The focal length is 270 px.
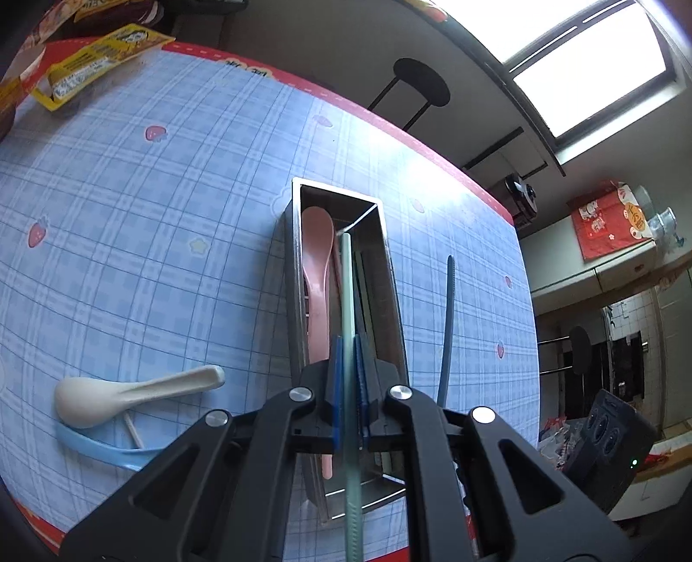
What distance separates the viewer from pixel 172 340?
0.164 meters

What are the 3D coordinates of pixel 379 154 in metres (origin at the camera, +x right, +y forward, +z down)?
(0.050, 0.369, -0.184)

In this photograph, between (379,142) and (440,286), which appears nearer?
(440,286)

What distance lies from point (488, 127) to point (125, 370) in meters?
1.523

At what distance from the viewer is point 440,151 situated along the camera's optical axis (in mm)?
1261

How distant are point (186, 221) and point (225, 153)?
0.298 feet

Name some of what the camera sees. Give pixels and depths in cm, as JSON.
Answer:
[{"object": "green chopstick", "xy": [347, 303], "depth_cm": 12.3}]

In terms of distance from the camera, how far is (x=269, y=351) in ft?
0.662

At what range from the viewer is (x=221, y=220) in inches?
8.41

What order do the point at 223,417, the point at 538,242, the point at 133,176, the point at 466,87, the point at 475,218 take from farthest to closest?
the point at 538,242, the point at 466,87, the point at 475,218, the point at 133,176, the point at 223,417

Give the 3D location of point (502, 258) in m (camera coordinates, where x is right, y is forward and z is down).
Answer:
(0.328, 0.489, -0.041)

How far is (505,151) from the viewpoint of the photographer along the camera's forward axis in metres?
1.174

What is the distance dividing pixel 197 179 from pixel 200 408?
199mm

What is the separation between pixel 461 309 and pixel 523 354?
23.1cm

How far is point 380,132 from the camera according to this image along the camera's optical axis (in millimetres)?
397

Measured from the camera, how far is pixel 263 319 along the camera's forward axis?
20.8cm

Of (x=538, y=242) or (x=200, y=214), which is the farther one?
(x=538, y=242)

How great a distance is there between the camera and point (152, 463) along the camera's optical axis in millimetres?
38
